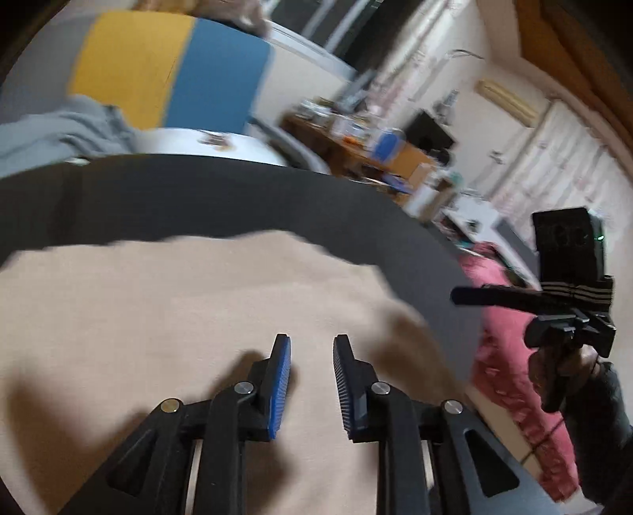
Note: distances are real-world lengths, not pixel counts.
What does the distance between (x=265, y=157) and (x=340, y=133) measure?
679 mm

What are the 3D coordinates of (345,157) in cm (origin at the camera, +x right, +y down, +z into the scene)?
(16.4, -56.5, 105.8)

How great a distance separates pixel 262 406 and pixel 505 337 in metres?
1.05

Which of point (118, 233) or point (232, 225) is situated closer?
point (118, 233)

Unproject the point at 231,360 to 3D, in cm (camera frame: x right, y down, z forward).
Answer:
(-5.0, 5.2, 14.0)

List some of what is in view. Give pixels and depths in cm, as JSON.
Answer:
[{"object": "dark round table", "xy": [245, 198], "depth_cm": 31.8}]

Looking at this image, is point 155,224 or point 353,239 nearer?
point 155,224

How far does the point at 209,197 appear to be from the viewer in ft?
0.93

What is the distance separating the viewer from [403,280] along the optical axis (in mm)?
369

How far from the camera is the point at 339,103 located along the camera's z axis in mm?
1257

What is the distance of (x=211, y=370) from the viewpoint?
0.421 feet

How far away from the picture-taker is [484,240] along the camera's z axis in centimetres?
222.5

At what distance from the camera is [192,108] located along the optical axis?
63.6 cm

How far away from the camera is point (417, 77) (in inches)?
44.92

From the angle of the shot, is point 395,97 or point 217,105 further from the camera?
point 395,97

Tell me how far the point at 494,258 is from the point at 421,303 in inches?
57.99

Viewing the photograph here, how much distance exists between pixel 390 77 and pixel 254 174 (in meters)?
1.45

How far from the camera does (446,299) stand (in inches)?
16.18
